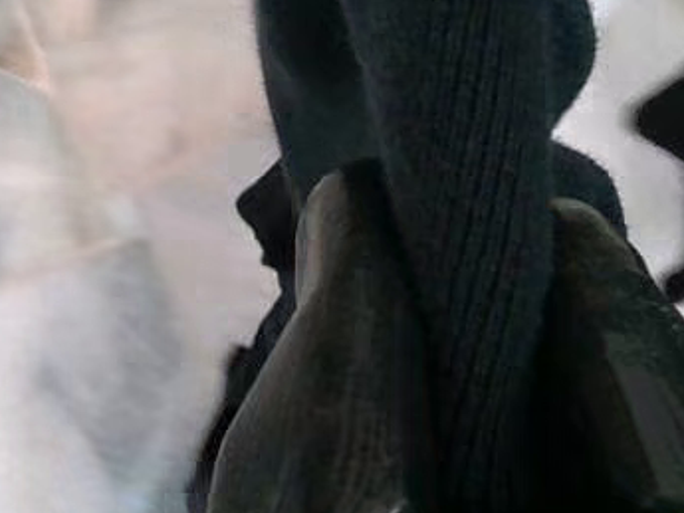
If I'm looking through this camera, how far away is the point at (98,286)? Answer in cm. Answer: approx. 64.8 cm
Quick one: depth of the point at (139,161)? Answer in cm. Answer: approx. 67.2 cm
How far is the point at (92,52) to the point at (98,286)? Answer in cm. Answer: approx. 20.6 cm
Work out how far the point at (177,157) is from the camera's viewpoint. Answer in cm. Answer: approx. 67.6 cm
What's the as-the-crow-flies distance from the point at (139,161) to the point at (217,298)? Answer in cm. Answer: approx. 13.5 cm
